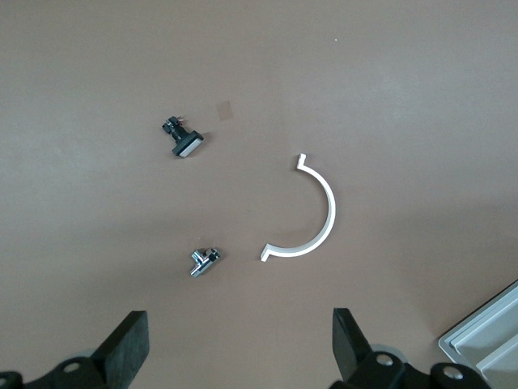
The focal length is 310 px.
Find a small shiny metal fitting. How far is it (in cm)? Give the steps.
Position in the image: (204, 261)
Opposite edges: (194, 251), (208, 267)
Apparent size = sqrt((208 - 194)**2 + (267 - 251)**2) = 21 px
True size ~ 3.6 cm
Distance from the camera = focal length * true size / apparent size = 310 * 3.6 / 21 = 53.1 cm
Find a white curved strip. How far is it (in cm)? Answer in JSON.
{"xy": [270, 250], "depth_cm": 54.0}
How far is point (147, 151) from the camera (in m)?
0.533
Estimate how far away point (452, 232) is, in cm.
55.2
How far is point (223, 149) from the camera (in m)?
0.533
